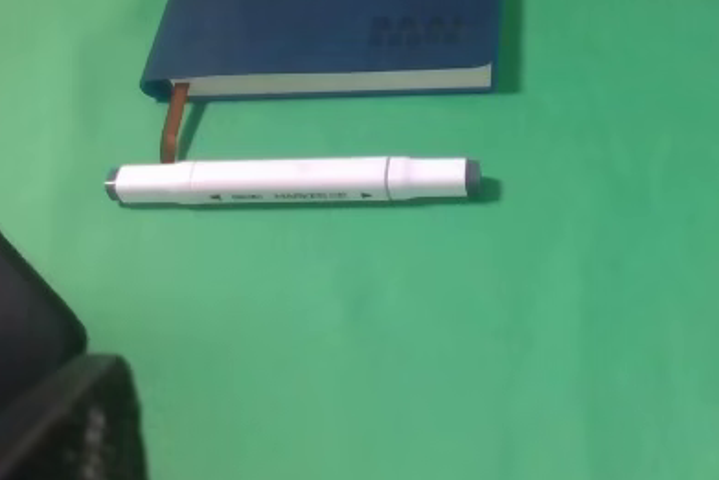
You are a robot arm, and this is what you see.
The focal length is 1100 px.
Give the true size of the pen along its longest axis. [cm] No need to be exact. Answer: 15cm
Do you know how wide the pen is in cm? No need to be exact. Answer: 2cm
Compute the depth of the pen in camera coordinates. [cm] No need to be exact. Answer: 44cm
